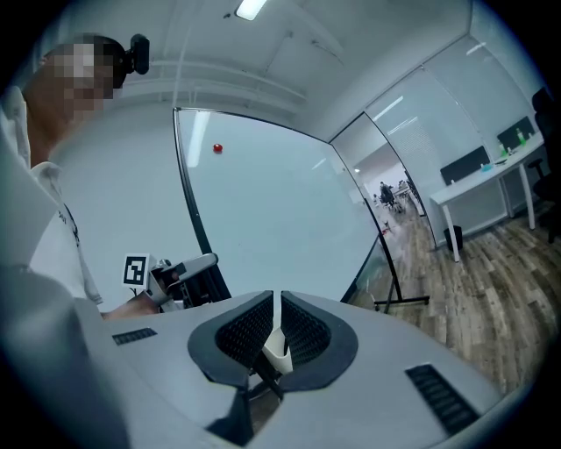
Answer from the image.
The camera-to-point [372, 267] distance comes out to 1.8 m.
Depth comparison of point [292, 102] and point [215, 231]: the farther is point [292, 102].
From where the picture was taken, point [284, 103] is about 1.9 m away.
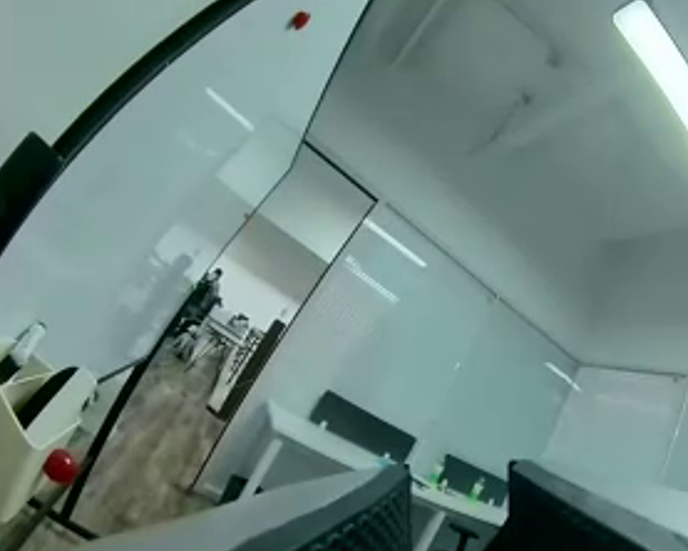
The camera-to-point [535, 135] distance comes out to 2.6 m.
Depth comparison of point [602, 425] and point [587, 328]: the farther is point [587, 328].
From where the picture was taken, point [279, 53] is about 0.5 m away.
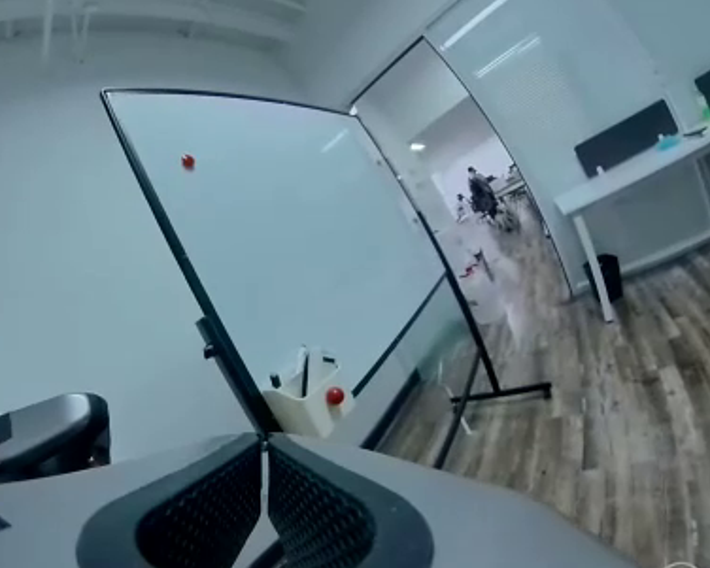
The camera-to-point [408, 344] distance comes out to 2.2 m.
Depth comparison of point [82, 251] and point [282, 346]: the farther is point [82, 251].
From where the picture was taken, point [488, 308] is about 2.6 m away.
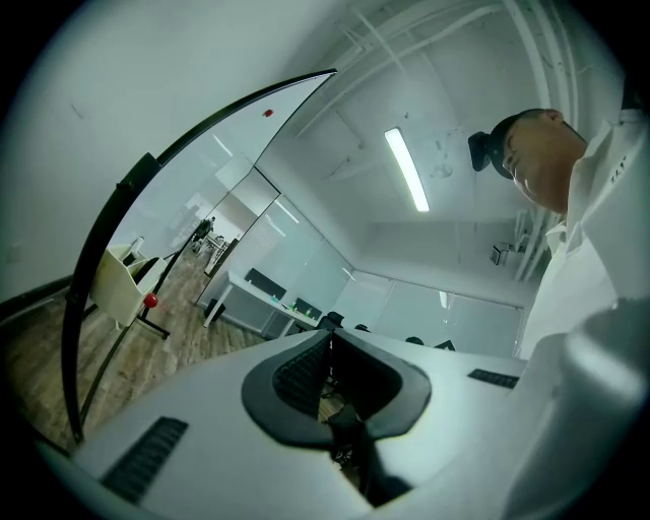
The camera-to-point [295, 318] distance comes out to 2.4 m.
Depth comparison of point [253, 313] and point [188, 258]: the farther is point [188, 258].
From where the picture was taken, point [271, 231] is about 2.6 m away.
